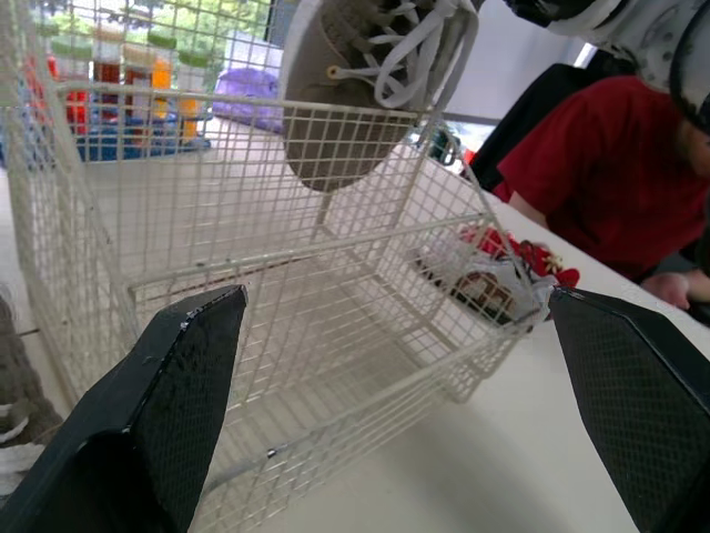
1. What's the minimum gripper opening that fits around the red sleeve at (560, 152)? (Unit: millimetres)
around 143 mm
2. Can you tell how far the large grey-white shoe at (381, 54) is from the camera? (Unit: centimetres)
around 24.8 cm
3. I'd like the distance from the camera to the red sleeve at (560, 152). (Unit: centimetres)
around 88.5 cm
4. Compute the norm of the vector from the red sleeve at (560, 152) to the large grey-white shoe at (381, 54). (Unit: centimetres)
around 76.0 cm
